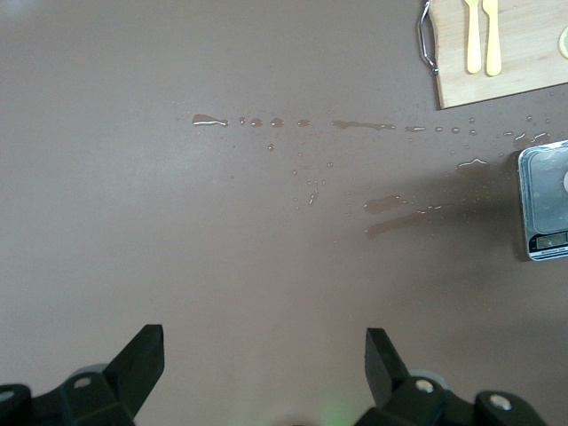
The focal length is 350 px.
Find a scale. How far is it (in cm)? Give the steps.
Location: (543, 164)
Endpoints: (543, 145), (543, 259)
Apparent size = 259 − 145 = 114 px
True size ≈ 20.2 cm
Distance from the camera = focal length × true size / apparent size = 350 × 20.2 / 114 = 62.0 cm
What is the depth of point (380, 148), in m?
0.61
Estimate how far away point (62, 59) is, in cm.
59.8
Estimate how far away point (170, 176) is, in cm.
62.7
